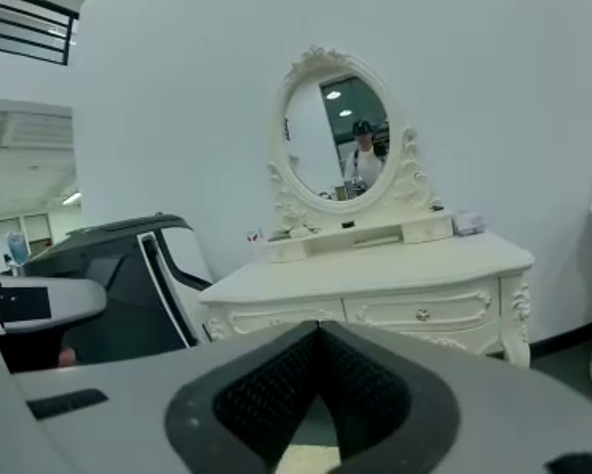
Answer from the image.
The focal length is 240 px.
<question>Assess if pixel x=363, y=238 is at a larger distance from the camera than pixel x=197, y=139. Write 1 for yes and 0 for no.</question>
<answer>0</answer>
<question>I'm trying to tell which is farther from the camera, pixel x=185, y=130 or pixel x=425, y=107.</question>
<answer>pixel x=185, y=130</answer>
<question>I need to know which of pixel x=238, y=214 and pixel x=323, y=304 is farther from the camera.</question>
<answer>pixel x=238, y=214</answer>
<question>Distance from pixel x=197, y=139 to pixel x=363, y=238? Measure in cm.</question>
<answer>about 89.0 centimeters</answer>
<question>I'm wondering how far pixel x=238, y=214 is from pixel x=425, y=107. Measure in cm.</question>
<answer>about 90.5 centimeters</answer>
